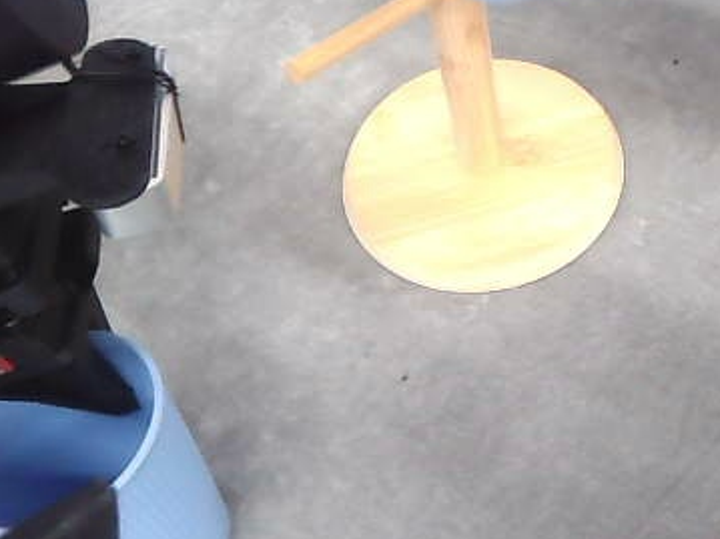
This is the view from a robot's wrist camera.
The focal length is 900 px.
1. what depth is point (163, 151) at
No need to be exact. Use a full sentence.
Point (163, 151) is at a depth of 255 millimeters.
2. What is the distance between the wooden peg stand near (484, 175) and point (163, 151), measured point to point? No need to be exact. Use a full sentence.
Measured point to point, the wooden peg stand near (484, 175) and point (163, 151) are 254 millimeters apart.
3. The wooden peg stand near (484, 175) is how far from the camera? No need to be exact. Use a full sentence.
Relative to the camera, the wooden peg stand near (484, 175) sits at a depth of 479 millimeters.
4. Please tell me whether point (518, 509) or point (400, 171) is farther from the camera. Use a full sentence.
Comparing point (518, 509) with point (400, 171), the object at greater depth is point (400, 171).
